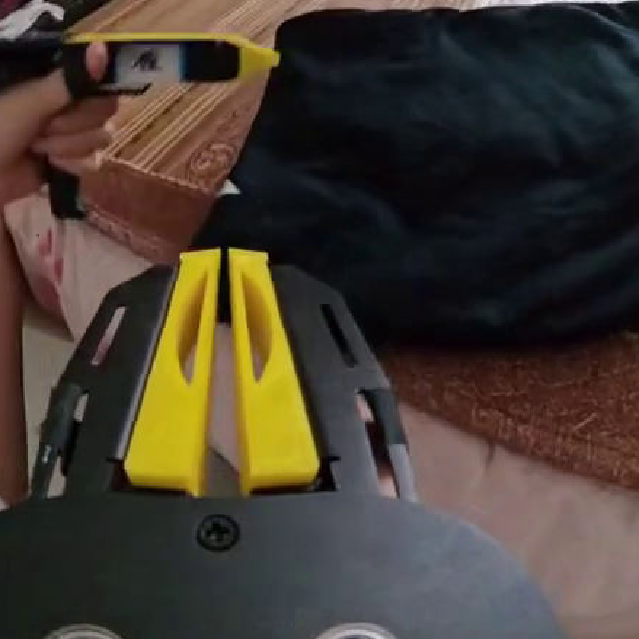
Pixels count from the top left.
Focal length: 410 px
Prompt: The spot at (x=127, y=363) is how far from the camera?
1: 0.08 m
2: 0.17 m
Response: 1: 0.08 m

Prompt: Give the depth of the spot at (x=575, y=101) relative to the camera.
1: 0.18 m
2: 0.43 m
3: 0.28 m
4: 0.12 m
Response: 3: 0.28 m

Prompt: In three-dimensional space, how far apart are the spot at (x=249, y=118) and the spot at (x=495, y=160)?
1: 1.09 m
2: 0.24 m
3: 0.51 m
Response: 2: 0.24 m

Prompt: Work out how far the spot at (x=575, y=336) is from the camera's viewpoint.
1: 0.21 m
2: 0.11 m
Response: 1: 0.21 m

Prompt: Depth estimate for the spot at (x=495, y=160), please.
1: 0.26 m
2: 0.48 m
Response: 1: 0.26 m

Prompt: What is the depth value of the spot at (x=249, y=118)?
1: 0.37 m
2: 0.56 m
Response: 1: 0.37 m

